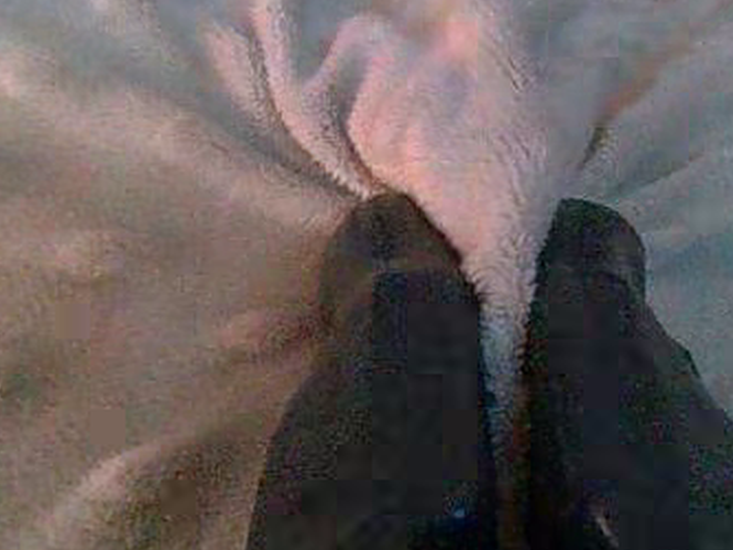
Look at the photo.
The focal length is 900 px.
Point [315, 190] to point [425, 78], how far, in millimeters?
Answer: 18 millimeters
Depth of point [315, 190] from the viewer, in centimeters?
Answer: 10.6 centimeters
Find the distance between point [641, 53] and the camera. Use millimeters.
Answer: 140 millimeters
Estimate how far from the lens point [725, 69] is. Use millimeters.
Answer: 138 millimeters
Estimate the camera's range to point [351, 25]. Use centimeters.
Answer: 11.8 centimeters
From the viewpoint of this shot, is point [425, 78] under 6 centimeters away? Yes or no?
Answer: no
